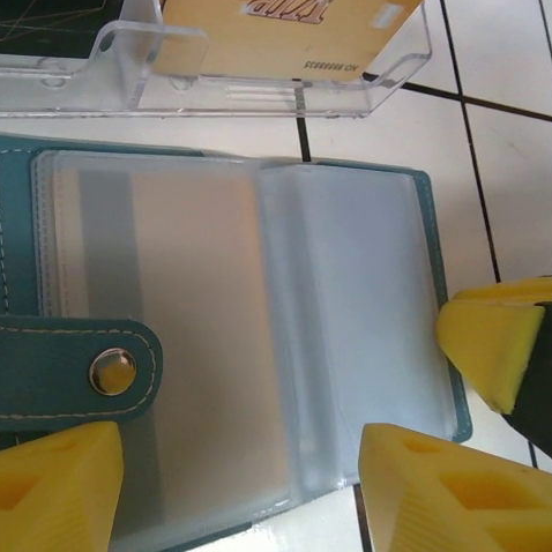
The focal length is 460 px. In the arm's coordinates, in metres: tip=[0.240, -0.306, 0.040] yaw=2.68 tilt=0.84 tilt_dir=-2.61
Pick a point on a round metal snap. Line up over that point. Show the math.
Round metal snap: at (112, 372)
Where the gripper would land: (191, 431)
Offset right in the picture ≈ -0.024 m
Offset up in the picture ≈ 0.015 m
Picture right, in the arm's axes = (cos(yaw), sin(yaw)) = (cos(2.68), sin(2.68)) = (-0.895, 0.445)
Picture up, in the arm's axes = (-sin(yaw), cos(yaw)) = (-0.445, -0.895)
Move = offset right · picture right + offset up · picture up = -0.024 · (-0.895, 0.445) + 0.015 · (-0.445, -0.895) = (0.015, -0.024) m
New position = tip + move = (0.240, -0.306) + (0.015, -0.024) = (0.255, -0.330) m
Length of the move = √(0.015² + (-0.024)²) = 0.028 m
Lined up before moving (within 0.02 m)? 0.028 ≥ 0.02, so no
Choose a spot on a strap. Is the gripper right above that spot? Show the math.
Strap: at (17, 373)
Where the gripper would land: (191, 431)
Offset right in the picture ≈ -0.042 m
Offset up in the picture ≈ 0.014 m
Picture right, in the arm's axes = (cos(yaw), sin(yaw)) = (cos(2.68), sin(2.68)) = (-0.895, 0.445)
Picture up, in the arm's axes = (-sin(yaw), cos(yaw)) = (-0.445, -0.895)
Move = offset right · picture right + offset up · picture up = -0.042 · (-0.895, 0.445) + 0.014 · (-0.445, -0.895) = (0.031, -0.031) m
New position = tip + move = (0.240, -0.306) + (0.031, -0.031) = (0.271, -0.337) m
Length of the move = √(0.031² + (-0.031)²) = 0.044 m
Lined up (within 0.02 m)? 0.044 ≥ 0.02, so no
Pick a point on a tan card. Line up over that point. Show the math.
Tan card: at (271, 32)
Where the gripper would land: (191, 431)
Offset right in the picture ≈ 0.017 m
Offset up in the picture ≈ 0.112 m
Picture right, in the arm's axes = (cos(yaw), sin(yaw)) = (cos(2.68), sin(2.68)) = (-0.895, 0.445)
Picture up, in the arm's axes = (-sin(yaw), cos(yaw)) = (-0.445, -0.895)
Move = offset right · picture right + offset up · picture up = 0.017 · (-0.895, 0.445) + 0.112 · (-0.445, -0.895) = (-0.065, -0.093) m
New position = tip + move = (0.240, -0.306) + (-0.065, -0.093) = (0.175, -0.399) m
Length of the move = √((-0.065)² + (-0.093)²) = 0.113 m
Lined up before moving (within 0.02 m)? 0.113 ≥ 0.02, so no
